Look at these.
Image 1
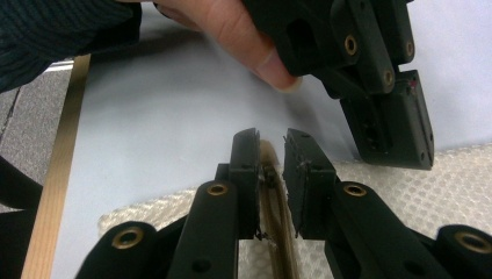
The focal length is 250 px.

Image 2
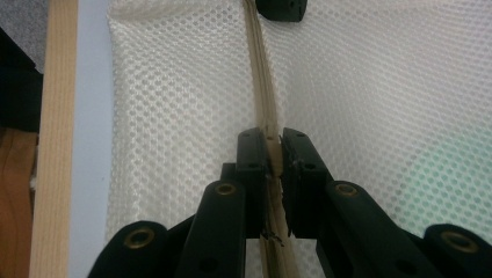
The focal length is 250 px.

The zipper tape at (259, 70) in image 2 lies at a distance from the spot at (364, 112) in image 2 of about 6.4 cm.
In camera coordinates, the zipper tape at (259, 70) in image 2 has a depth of 12.3 cm.
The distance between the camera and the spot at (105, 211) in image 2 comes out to 12.3 cm.
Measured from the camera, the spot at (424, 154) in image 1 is 9.3 cm away.
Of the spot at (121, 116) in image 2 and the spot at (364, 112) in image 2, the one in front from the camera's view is the spot at (121, 116) in image 2.
